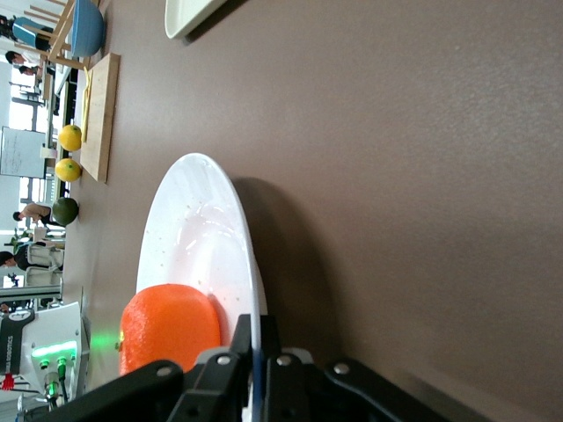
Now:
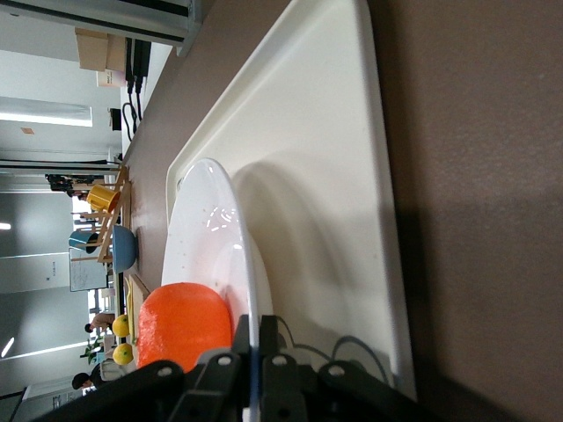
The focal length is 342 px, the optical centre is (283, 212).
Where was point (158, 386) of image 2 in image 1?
on the gripper
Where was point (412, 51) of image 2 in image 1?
out of view
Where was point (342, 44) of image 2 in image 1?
out of view
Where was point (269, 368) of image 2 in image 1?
on the gripper
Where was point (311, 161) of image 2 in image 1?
out of view
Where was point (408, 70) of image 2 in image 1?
out of view
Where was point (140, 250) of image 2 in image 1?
[109, 30]
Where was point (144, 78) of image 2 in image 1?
out of view
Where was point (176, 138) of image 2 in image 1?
out of view
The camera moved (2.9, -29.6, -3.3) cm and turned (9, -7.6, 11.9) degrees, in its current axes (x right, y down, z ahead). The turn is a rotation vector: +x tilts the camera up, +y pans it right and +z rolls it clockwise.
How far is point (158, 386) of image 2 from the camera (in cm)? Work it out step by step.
In image 1: it moves with the camera, so can't triangulate
Depth ≈ 10.3 cm
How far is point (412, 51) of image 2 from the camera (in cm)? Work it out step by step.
In image 1: out of view, so can't triangulate
Depth ≈ 11.7 cm
